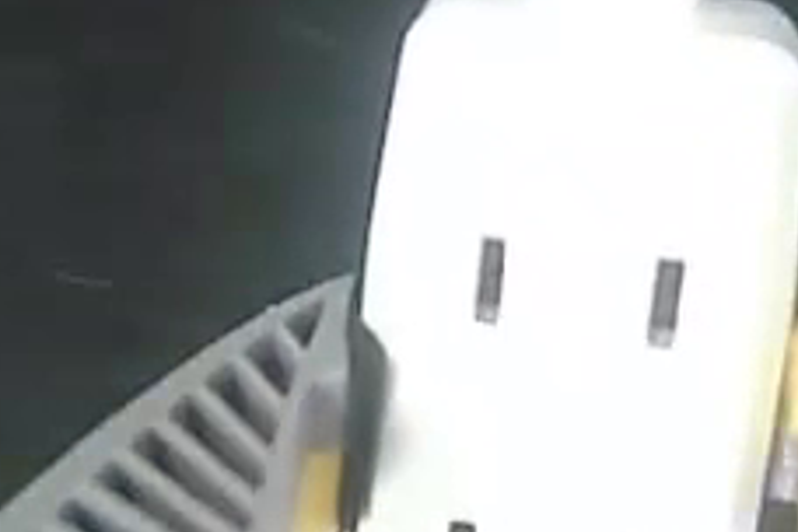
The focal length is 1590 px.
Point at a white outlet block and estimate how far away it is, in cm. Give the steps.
Pixel: (582, 274)
Opposite edges: (370, 248), (792, 310)
Apparent size = √((792 - 370)² + (310 - 248)²) = 427 px
True size ≈ 3.3 cm
Distance = focal length × true size / apparent size = 1590 × 3.3 / 427 = 12.3 cm
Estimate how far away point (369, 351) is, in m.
0.122
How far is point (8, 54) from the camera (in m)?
0.162
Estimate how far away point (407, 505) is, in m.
0.124
